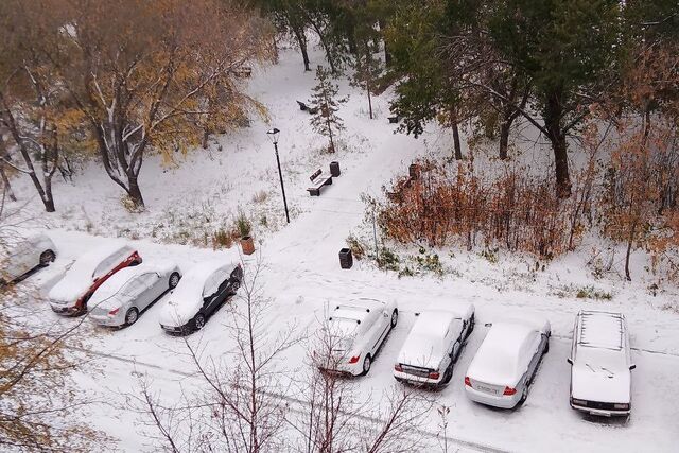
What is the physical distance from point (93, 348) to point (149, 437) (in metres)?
4.83

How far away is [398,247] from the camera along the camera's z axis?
20891mm

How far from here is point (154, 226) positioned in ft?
82.5

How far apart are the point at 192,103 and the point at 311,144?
7291 millimetres

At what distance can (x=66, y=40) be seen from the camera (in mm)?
24469

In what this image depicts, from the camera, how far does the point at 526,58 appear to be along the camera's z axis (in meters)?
19.5

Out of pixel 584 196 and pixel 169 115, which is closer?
pixel 584 196

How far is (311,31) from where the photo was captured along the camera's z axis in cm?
4322

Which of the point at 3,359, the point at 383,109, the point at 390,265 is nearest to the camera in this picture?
the point at 3,359

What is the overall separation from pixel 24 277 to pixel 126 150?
38.2 ft

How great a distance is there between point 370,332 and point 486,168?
42.2 ft

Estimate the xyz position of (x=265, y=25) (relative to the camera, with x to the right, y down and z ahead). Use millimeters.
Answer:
(-4373, -11893, 33312)

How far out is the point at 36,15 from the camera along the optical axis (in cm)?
2345

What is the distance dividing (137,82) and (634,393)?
2352cm

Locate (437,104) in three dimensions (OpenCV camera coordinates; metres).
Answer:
(3.98, -4.95, 22.78)

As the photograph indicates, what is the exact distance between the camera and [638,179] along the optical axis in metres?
17.0

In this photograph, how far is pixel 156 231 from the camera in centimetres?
2453

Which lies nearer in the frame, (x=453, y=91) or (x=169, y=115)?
(x=453, y=91)

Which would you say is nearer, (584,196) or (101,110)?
(584,196)

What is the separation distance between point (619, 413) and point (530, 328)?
2.79 m

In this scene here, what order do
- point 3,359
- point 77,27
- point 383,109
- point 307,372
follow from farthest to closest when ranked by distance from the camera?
point 383,109, point 77,27, point 307,372, point 3,359

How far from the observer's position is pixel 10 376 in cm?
1049

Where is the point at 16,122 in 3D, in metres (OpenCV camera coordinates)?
(-15.38, -4.95, 26.73)
